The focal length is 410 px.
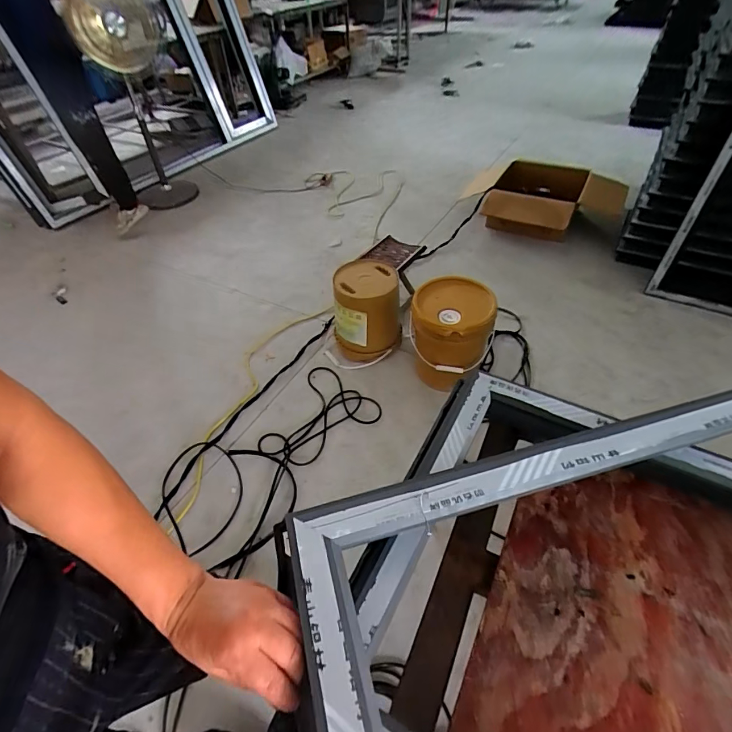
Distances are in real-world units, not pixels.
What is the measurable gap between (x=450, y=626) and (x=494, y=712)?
0.292ft

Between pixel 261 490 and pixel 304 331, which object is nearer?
pixel 261 490

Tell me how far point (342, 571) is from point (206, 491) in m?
1.198

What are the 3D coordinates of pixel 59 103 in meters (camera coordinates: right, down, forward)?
(-1.537, -1.317, 2.042)

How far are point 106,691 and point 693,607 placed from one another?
655 mm

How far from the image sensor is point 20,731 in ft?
0.961

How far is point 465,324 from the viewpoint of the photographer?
4.601 feet

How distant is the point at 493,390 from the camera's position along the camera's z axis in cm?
63.0

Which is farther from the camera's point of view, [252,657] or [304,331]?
[304,331]

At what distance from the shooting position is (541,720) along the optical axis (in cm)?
42.3

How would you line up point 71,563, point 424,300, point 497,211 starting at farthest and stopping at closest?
point 497,211
point 424,300
point 71,563

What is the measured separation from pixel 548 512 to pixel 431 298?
3.520 feet

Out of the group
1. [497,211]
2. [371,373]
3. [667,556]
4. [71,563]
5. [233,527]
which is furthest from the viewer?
[497,211]

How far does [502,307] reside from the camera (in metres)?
2.020

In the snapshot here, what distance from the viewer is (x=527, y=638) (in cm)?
47.3

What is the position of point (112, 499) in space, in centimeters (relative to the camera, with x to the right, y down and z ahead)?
(-22.7, 11.9, 36.4)

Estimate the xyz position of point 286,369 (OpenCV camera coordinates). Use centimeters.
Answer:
(-34.3, 1.6, 175.8)

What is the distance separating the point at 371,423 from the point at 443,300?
55.1 centimetres

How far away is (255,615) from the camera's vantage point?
35.3 cm

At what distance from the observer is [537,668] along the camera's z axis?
45.3 centimetres

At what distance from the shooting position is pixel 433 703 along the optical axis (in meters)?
0.445

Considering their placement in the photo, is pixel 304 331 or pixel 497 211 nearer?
pixel 304 331

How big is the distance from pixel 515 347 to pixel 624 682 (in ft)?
4.909
